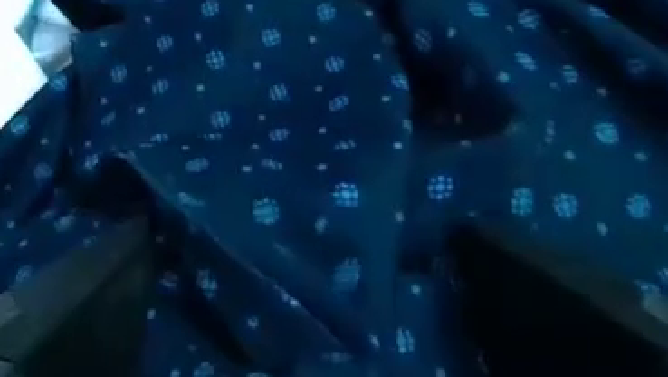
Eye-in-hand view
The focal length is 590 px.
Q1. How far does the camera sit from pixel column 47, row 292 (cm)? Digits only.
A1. 6.9

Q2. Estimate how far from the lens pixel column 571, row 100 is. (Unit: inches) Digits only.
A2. 5.0

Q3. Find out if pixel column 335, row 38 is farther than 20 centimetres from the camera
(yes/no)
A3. No

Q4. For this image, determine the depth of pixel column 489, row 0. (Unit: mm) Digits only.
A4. 132

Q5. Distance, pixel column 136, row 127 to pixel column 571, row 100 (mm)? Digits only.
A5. 94

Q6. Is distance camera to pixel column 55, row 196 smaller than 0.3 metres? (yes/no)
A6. Yes

